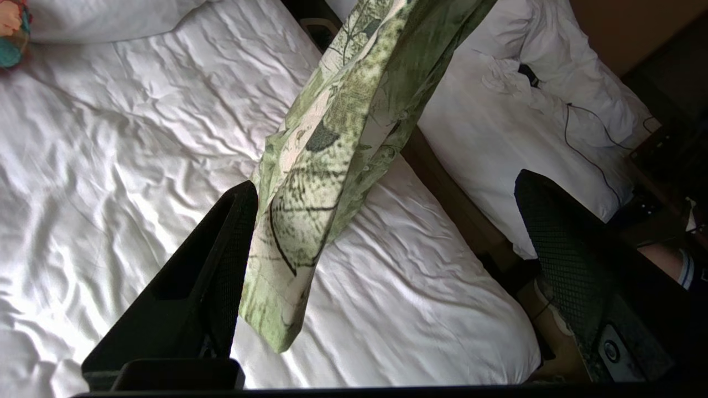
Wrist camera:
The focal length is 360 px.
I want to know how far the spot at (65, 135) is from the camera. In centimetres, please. 58.9 centimetres.
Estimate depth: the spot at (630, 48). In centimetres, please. 219.0 centimetres.
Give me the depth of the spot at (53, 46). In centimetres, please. 66.4 centimetres.
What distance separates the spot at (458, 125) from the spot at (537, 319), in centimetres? 89.5 centimetres.
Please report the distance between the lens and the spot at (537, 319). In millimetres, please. 1505 millimetres.
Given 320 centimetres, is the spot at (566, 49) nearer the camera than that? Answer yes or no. Yes.
